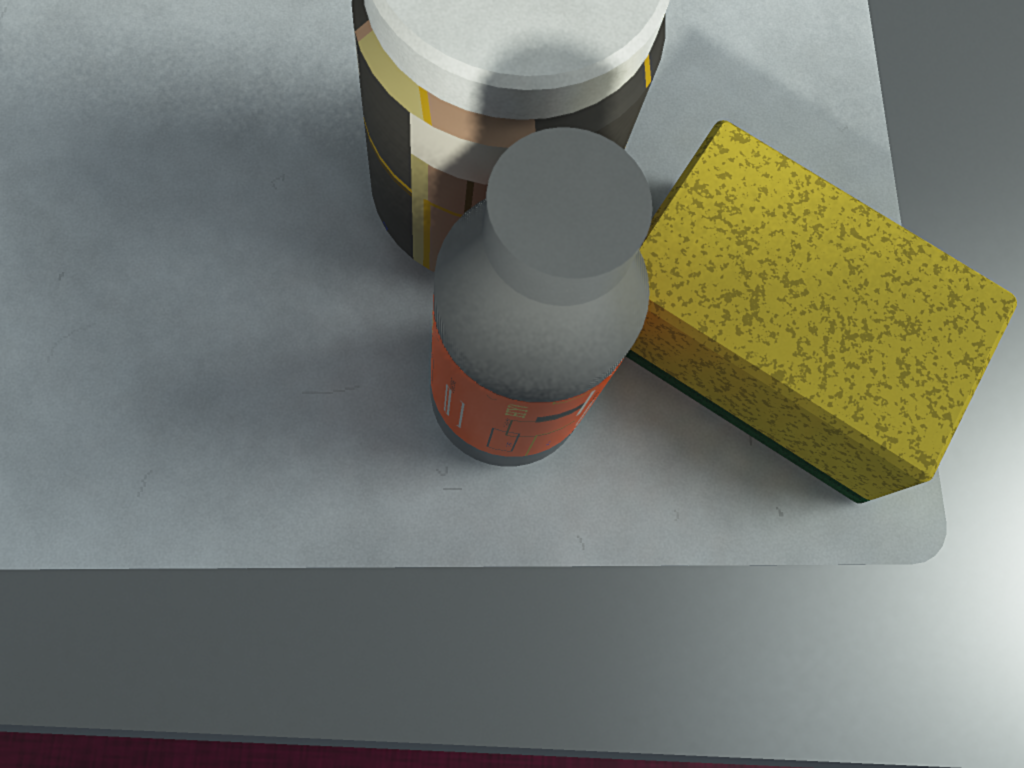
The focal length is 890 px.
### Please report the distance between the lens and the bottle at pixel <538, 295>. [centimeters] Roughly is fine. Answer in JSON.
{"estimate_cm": 17}

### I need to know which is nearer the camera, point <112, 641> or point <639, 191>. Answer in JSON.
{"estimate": "point <639, 191>"}

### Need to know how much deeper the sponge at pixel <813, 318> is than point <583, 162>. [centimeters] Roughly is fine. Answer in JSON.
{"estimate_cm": 9}

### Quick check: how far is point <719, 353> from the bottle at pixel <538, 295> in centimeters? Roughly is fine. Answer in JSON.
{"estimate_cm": 10}

